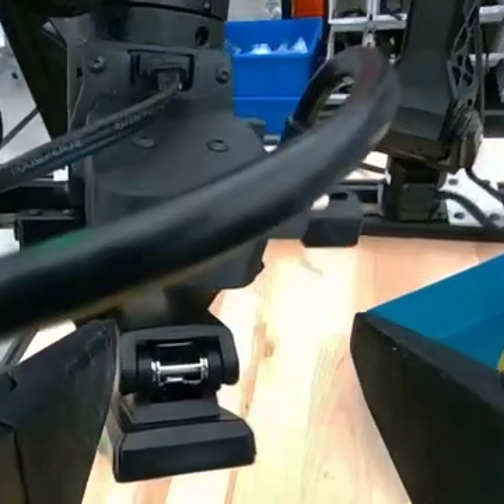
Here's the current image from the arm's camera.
Q1. What's the move from fingertips to the black stapler located at (175, 408), per gripper axis (cm)? A rough figure will do. Reply in plain English.
A1. 1 centimetre to the left, 2 centimetres down and 0 centimetres back from the fingertips.

